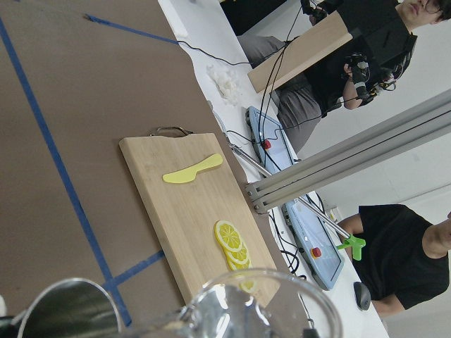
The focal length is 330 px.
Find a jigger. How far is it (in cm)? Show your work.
Location: (67, 310)
Edge pixels: (28, 308), (116, 308)
Size in pixels = 116 - 28 = 88 px
Physical size ~ 3.8 cm
Depth = focal length * physical size / size in pixels = 330 * 3.8 / 88 = 14.2 cm
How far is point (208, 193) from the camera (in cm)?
56.3
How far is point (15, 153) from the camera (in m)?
0.35
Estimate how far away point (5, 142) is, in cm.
35.0
